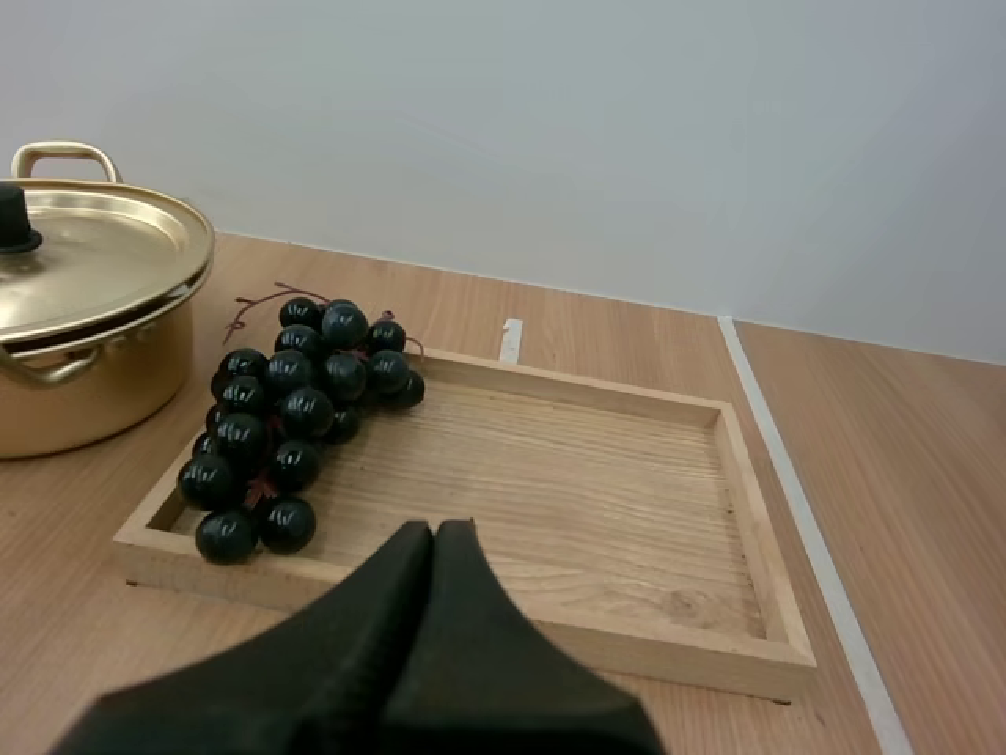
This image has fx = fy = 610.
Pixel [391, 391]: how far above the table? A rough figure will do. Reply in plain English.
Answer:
Relative to the table, the height of pixel [391, 391] is 0.03m.
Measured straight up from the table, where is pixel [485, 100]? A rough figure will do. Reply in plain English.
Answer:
Measured up from the table, pixel [485, 100] is at 0.13m.
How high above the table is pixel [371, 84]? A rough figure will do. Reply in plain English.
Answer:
Pixel [371, 84] is 0.13m above the table.
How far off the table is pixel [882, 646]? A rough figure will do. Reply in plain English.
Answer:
Measured up from the table, pixel [882, 646] is at 0.00m.
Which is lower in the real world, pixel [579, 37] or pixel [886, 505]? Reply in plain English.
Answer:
Of pixel [579, 37] and pixel [886, 505], pixel [886, 505] is lower.
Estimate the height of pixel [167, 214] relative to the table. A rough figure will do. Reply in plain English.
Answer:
Relative to the table, the height of pixel [167, 214] is 0.07m.
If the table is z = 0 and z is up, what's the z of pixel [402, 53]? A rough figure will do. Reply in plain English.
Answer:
Pixel [402, 53] is 0.15m above the table.
